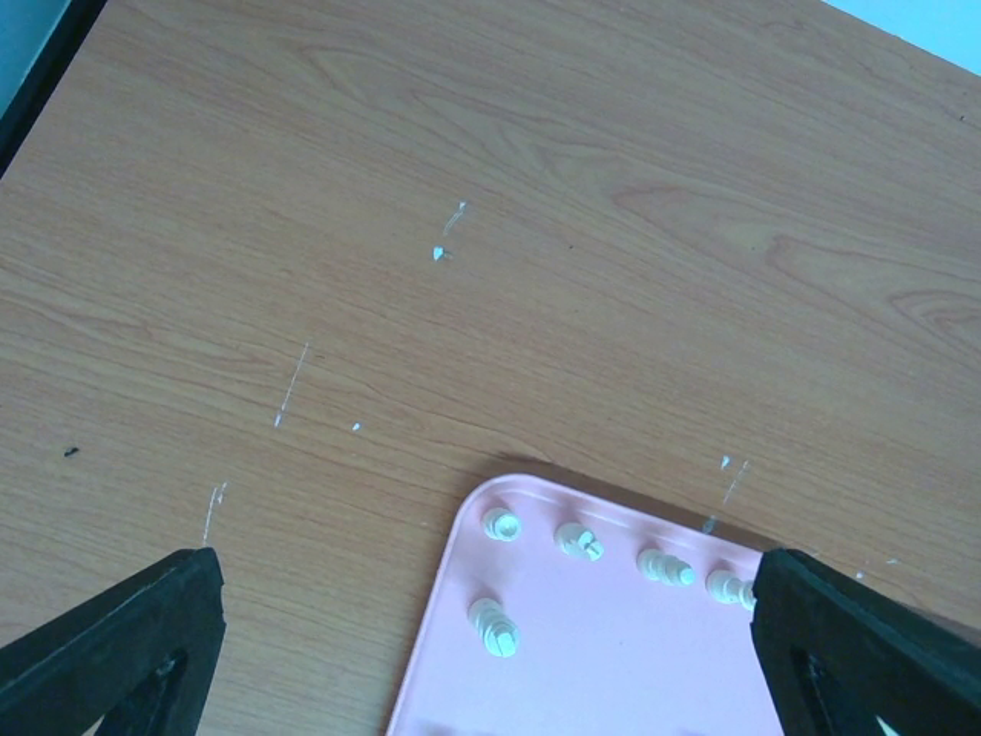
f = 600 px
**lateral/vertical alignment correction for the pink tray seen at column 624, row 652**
Right 7.3 centimeters and down 19.9 centimeters.

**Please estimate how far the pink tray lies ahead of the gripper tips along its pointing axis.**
15.4 centimeters.

